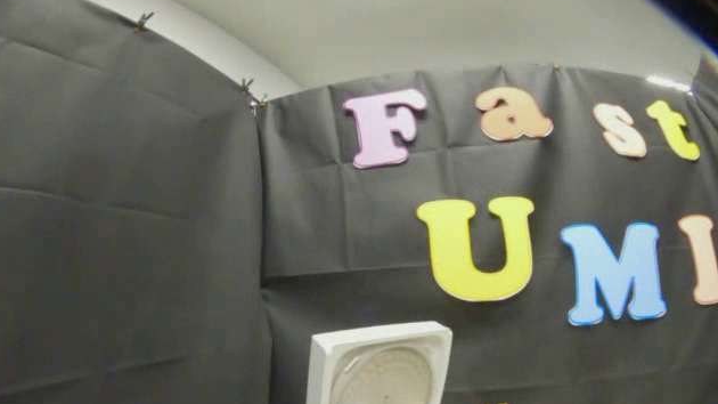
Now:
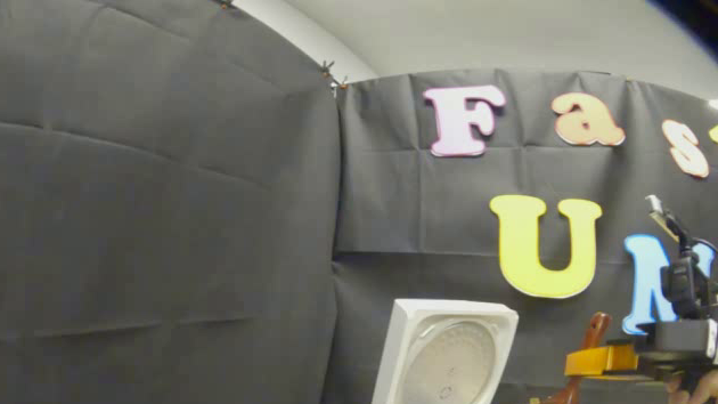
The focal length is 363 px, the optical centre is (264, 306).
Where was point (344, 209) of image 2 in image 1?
[269, 233]
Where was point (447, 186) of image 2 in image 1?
[372, 198]
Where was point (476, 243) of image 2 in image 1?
[407, 254]
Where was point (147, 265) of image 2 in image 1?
[64, 314]
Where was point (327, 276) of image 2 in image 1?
[258, 305]
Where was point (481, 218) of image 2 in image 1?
[410, 228]
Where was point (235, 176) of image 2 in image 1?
[149, 211]
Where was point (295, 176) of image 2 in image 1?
[214, 203]
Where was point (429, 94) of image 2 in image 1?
[349, 104]
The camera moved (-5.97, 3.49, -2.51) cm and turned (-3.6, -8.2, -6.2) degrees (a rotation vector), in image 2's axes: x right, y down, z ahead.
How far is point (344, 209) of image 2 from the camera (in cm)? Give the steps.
Same point in image 1: (269, 233)
Lens distortion: too large to triangulate
Estimated depth ≈ 130.9 cm
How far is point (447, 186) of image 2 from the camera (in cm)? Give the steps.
Same point in image 1: (372, 198)
Lens distortion: too large to triangulate
Estimated depth ≈ 106.4 cm
